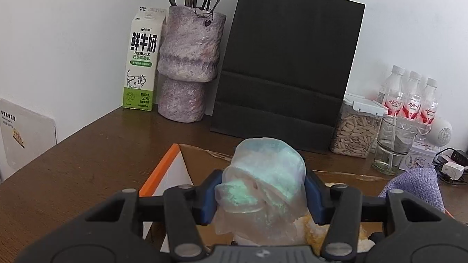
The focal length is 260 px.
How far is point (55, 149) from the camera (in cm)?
29.8
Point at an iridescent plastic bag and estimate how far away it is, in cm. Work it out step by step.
Position in the image: (261, 197)
Edge pixels: (215, 188), (305, 193)
Apparent size = √((305 − 215)² + (193 − 188)²) = 90 px
Physical size ≈ 4.5 cm
Depth = focal length × physical size ÷ apparent size = 260 × 4.5 ÷ 90 = 13.0 cm
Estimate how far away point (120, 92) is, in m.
0.625
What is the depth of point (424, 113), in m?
0.584
